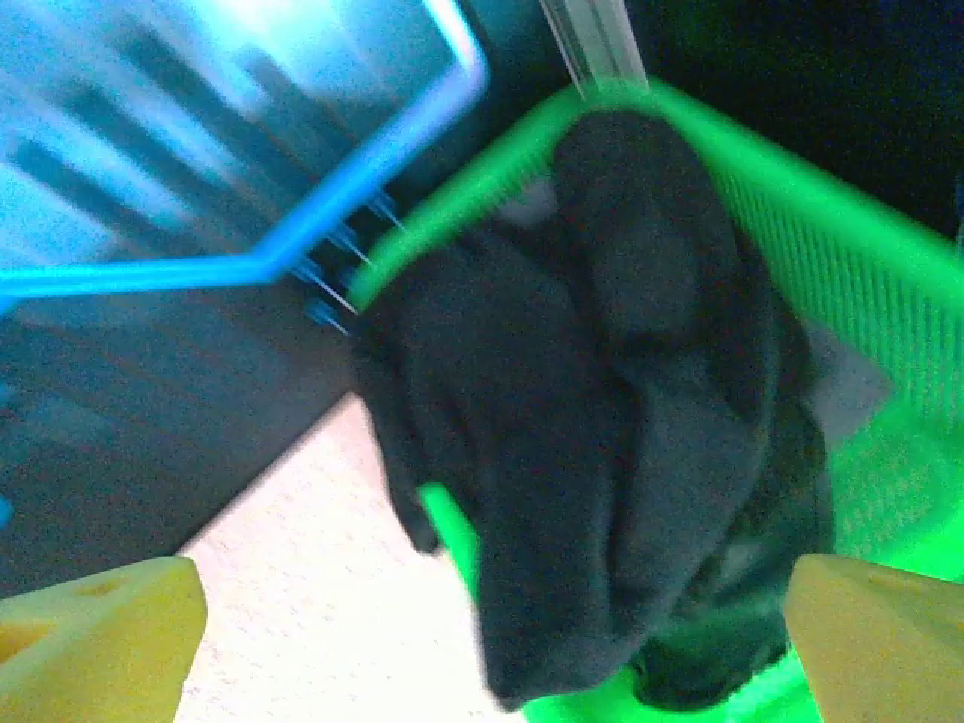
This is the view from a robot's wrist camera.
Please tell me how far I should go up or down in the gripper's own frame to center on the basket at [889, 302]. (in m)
down: 0.023
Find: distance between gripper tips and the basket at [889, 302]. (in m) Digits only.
0.275
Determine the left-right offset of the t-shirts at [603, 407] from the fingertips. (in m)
right: 0.048
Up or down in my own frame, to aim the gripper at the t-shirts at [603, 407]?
down
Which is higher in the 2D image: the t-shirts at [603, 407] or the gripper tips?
the t-shirts at [603, 407]
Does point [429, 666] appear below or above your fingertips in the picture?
below
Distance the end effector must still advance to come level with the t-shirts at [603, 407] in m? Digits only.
0.149
